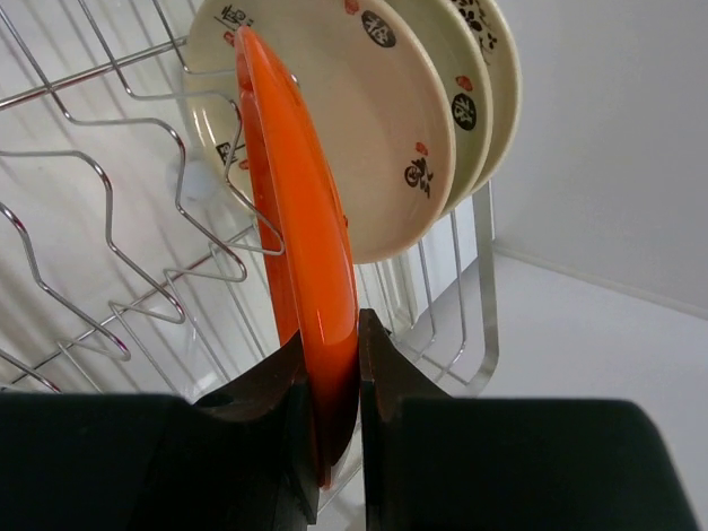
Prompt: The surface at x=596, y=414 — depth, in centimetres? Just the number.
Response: 3.4

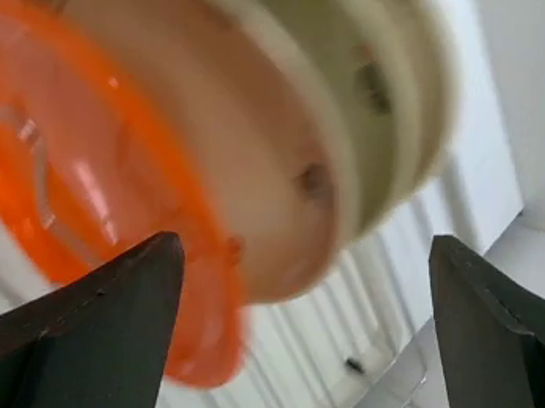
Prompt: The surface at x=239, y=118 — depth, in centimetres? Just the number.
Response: 18.1

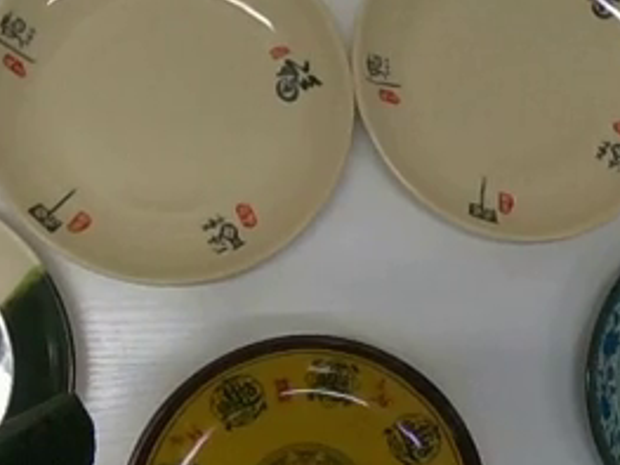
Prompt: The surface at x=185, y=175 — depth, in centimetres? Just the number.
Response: 39.6

